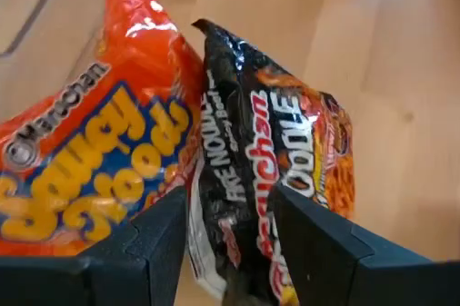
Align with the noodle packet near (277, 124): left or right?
Hmm, right.
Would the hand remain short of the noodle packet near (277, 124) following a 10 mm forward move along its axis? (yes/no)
yes
